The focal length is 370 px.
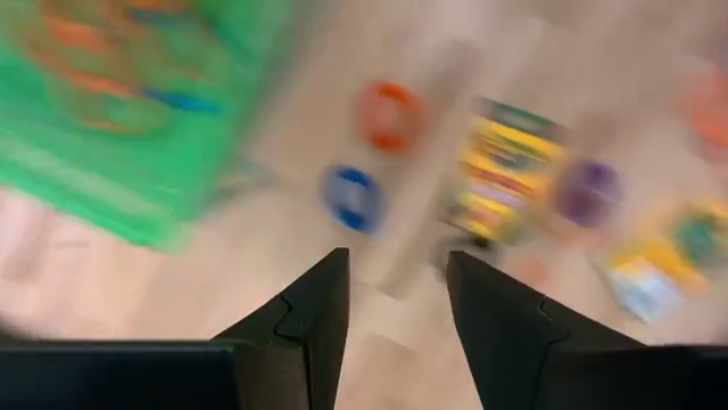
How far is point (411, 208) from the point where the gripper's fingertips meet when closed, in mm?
231

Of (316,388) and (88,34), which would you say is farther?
(88,34)

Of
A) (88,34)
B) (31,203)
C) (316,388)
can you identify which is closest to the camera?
(316,388)

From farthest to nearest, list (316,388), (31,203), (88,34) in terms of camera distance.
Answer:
(31,203) → (88,34) → (316,388)

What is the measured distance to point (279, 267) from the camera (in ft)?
1.14

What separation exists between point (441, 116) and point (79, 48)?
0.31 metres

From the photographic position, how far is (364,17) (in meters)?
0.30

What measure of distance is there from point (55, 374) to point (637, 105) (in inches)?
15.95

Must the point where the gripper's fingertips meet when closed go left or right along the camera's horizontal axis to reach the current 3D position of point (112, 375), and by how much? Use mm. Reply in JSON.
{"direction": "left", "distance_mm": 34}

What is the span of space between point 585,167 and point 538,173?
0.140 feet

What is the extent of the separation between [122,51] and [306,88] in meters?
0.15

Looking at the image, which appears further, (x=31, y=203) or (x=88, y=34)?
(x=31, y=203)

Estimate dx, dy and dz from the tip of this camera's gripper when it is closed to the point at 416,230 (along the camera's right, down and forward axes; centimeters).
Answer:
(3.7, 0.2, 23.3)

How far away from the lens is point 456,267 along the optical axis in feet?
0.33

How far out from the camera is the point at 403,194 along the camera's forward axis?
0.34 meters

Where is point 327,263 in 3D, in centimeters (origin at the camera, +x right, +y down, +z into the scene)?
(-1.0, 1.4, 9.4)

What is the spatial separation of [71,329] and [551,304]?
446 millimetres

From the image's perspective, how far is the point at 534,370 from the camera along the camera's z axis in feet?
0.20

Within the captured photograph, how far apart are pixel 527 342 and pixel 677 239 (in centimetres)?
38.0

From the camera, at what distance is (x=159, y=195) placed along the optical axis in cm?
33.0

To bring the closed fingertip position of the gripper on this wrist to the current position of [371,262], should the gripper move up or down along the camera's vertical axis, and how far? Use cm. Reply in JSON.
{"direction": "down", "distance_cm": 3.2}

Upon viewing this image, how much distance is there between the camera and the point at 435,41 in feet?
1.00

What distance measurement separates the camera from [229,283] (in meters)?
0.35

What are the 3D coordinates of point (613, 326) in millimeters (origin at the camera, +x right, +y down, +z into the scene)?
(250, 119, 369)

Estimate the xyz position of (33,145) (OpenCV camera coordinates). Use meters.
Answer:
(-0.290, -0.055, 0.318)

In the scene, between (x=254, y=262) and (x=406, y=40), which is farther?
(x=254, y=262)

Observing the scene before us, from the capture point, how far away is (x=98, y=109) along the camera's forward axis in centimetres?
31.3
